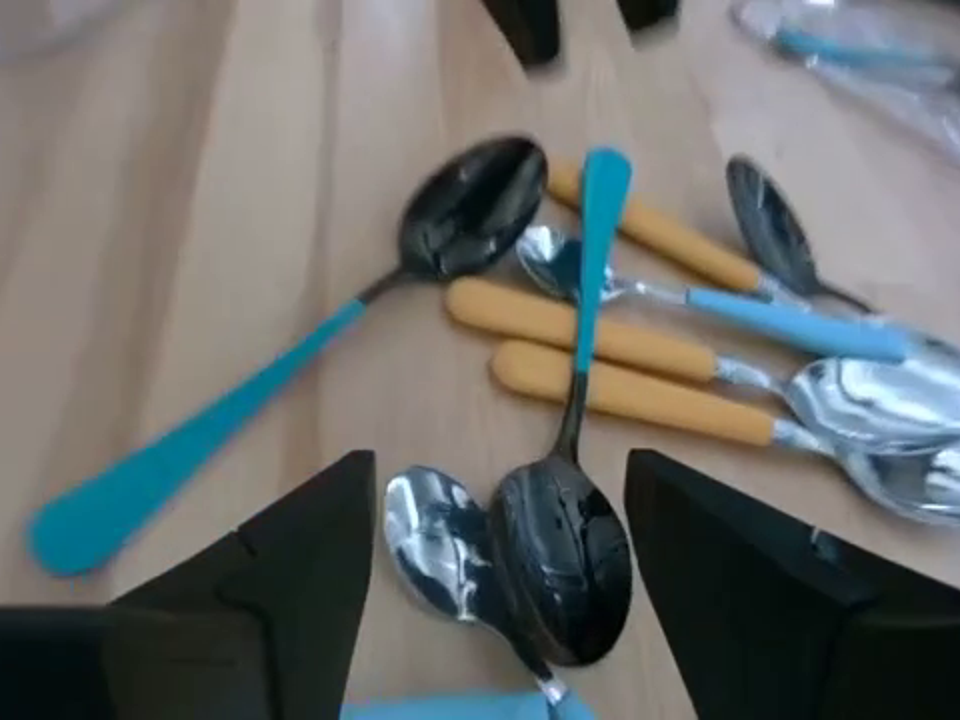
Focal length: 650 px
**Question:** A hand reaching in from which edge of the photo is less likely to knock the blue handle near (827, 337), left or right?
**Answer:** left

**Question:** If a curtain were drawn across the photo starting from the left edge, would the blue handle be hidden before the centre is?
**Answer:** no

